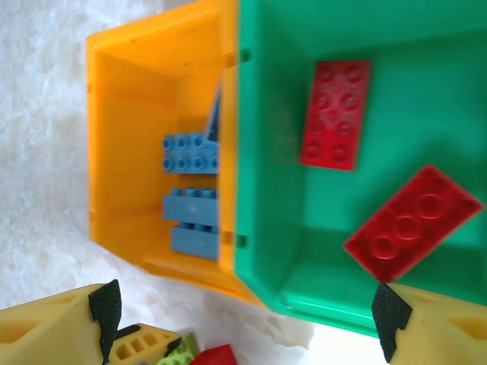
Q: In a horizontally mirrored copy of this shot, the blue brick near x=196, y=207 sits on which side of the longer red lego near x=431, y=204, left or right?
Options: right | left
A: right
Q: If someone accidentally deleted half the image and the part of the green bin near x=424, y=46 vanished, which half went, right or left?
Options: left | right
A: right
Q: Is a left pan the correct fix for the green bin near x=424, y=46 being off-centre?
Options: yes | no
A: no
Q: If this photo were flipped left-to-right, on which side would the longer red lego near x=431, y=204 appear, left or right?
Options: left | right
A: left
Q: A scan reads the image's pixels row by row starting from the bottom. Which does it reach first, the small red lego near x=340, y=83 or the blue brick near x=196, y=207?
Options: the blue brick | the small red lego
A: the blue brick
